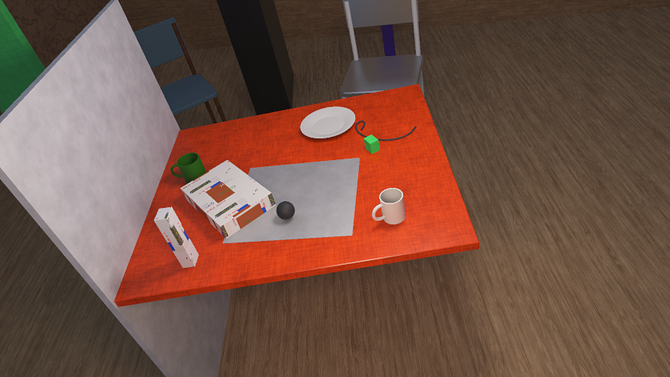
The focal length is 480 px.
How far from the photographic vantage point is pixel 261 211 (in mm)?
1499

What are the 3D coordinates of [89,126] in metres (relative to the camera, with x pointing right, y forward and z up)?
(-0.714, 1.381, 0.179)

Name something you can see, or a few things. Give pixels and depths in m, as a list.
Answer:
- ball (285,210): 1.429 m
- block (372,144): 1.617 m
- plate (327,122): 1.844 m
- mug (190,170): 1.668 m

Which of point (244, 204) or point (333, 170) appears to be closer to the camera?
point (244, 204)

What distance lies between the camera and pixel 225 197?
152.3cm

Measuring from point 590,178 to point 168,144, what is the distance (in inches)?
80.35

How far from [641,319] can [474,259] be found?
66.7cm

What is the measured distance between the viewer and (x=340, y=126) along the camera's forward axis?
180.2cm

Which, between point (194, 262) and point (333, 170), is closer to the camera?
point (194, 262)

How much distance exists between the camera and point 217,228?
1.468 metres

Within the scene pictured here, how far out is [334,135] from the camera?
5.718ft

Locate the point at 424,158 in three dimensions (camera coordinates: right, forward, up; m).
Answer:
(0.295, 1.567, 0.100)

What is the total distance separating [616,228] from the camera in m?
2.158

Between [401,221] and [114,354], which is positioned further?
[114,354]

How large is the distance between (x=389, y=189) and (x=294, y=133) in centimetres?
60.4

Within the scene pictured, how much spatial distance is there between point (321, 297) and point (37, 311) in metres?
1.523

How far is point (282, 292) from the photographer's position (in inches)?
88.73

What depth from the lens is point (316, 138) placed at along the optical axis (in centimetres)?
174.6
